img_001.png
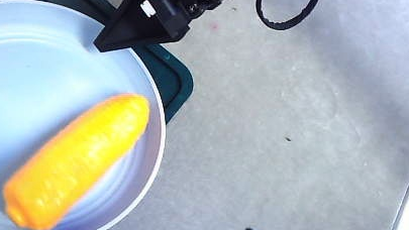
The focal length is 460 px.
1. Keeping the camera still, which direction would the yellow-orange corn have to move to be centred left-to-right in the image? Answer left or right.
right
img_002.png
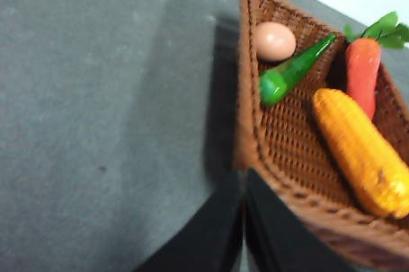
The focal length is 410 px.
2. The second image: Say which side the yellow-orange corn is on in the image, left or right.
right
